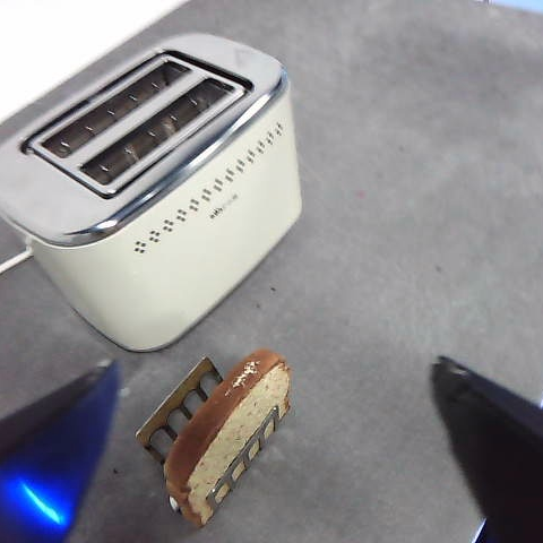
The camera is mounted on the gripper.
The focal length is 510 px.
Please say whether the toaster located at column 163, row 192 lies to the right of the robot's hand.
A) No
B) Yes
A
Is the tool tip left of the bread located at column 230, row 431?
A) No
B) Yes
A
How far in the gripper's pointing direction does the toaster located at column 163, row 192 lie beyond the fingertips?
A) 24.8 cm
B) 40.5 cm
A
From the fingertips, how far forward (along the gripper axis) is the bread located at column 230, row 431?
A) 56.6 cm
B) 110.2 cm
C) 29.1 cm
D) 14.9 cm
D
